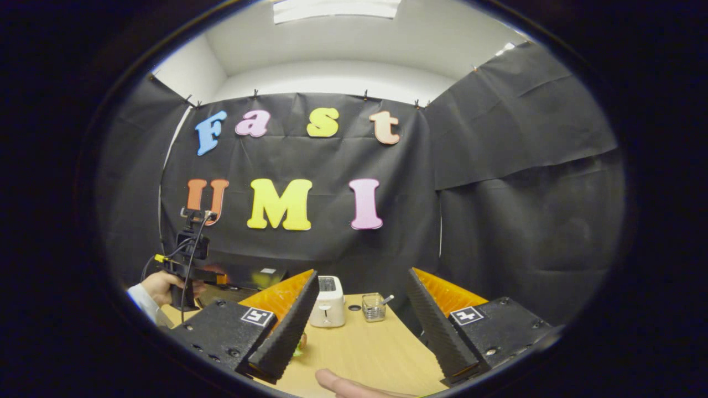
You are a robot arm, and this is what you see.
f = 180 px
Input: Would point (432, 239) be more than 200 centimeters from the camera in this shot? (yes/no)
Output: No
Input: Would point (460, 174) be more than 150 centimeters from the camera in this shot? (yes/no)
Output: No
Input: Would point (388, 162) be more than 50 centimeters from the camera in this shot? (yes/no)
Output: Yes
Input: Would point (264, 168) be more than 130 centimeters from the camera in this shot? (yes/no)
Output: No
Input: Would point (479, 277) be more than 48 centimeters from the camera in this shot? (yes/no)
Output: Yes
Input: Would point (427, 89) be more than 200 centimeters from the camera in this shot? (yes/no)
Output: No
